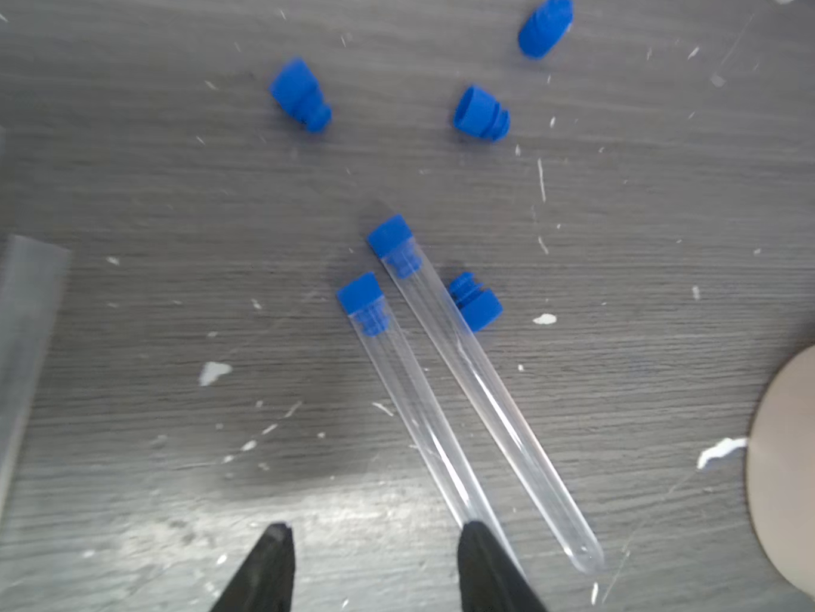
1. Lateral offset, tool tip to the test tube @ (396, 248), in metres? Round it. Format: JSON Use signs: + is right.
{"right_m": 0.01}
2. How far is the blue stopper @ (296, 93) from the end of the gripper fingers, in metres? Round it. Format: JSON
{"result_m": 0.13}
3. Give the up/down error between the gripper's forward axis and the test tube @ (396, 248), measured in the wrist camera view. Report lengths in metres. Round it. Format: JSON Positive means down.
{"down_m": -0.04}
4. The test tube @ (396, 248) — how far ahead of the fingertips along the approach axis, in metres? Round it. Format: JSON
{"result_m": 0.08}
